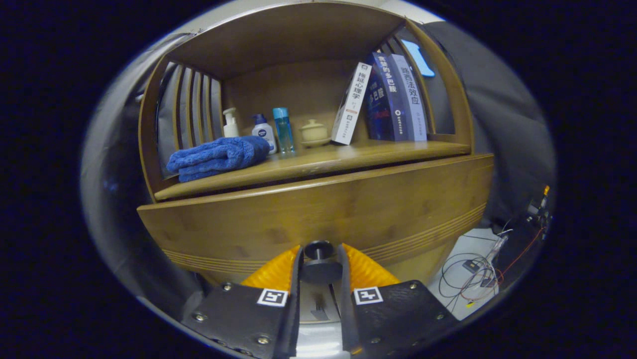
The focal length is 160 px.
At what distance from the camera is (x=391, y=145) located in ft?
0.78

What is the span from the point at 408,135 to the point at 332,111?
0.27 metres

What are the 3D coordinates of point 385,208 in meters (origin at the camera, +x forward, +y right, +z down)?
(0.148, 0.061, 0.025)

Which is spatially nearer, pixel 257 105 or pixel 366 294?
pixel 366 294

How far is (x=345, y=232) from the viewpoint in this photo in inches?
5.93

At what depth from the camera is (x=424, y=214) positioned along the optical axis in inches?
6.17

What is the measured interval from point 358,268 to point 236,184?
0.15 m

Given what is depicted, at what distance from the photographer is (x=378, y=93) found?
30.3 cm

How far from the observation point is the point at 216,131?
39.3 cm

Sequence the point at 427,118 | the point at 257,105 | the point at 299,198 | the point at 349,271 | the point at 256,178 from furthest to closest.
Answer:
the point at 257,105 → the point at 427,118 → the point at 256,178 → the point at 299,198 → the point at 349,271

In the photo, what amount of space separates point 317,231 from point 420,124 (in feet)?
1.00

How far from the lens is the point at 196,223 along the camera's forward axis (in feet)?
0.44

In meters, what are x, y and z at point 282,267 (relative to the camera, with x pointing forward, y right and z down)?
(0.102, -0.028, 0.067)

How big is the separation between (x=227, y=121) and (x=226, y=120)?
2.10 inches

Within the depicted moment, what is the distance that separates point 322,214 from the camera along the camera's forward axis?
0.14 m

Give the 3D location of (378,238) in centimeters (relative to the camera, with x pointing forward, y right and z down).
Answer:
(15.8, 6.0, 6.3)

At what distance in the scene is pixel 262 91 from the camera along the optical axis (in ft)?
1.39

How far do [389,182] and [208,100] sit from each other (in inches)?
20.61

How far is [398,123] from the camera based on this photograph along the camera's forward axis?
29.0 centimetres

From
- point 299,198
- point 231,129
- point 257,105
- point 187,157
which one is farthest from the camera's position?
point 257,105

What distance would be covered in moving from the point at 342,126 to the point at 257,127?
242 mm

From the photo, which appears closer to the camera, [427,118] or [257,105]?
[427,118]

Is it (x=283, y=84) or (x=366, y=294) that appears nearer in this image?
(x=366, y=294)
